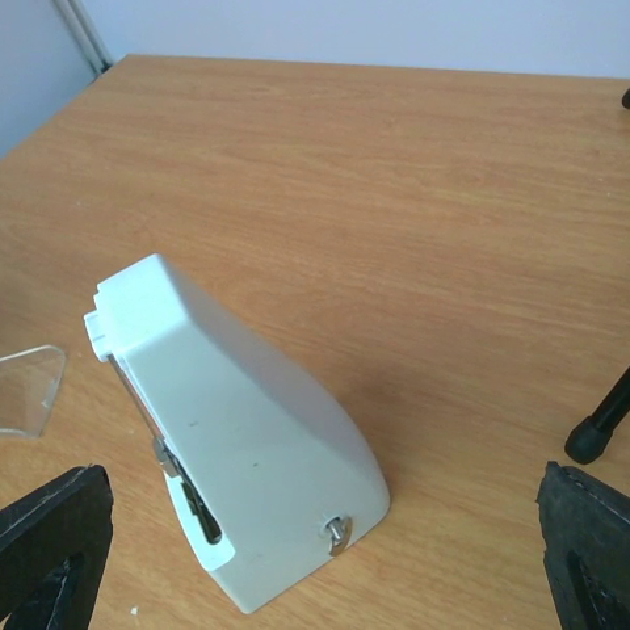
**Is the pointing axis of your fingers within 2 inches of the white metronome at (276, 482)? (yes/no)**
No

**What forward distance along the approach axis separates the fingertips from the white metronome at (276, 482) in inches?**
3.9 inches

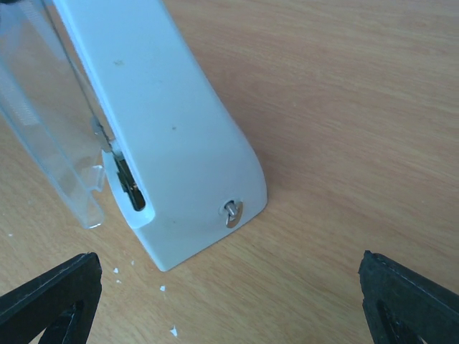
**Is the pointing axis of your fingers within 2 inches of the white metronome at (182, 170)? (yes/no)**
Yes

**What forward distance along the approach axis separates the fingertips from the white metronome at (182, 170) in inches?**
2.8 inches

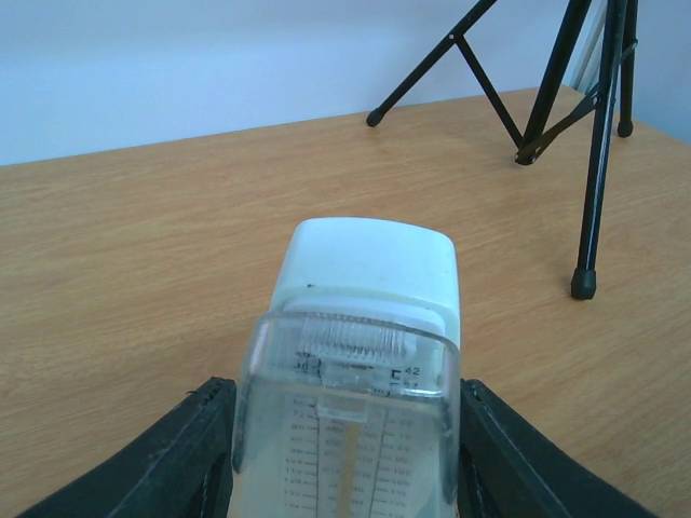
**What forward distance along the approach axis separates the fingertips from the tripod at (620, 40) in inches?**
12.0 inches

